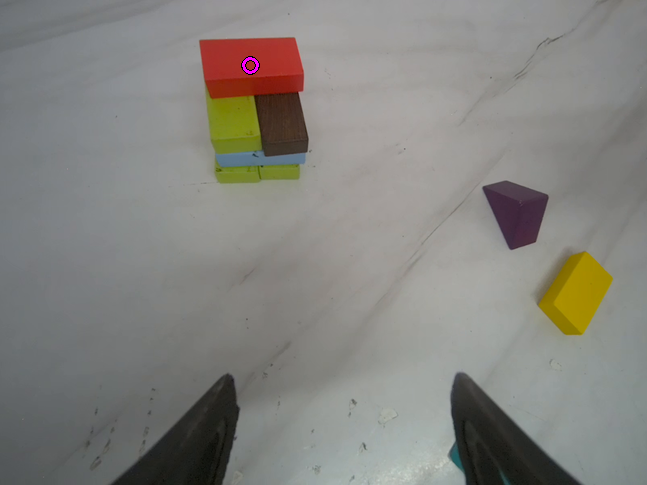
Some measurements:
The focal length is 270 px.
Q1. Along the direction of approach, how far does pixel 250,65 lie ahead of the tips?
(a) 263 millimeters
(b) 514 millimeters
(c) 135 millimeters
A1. (c)

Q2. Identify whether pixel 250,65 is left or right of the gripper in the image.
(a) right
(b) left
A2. (b)

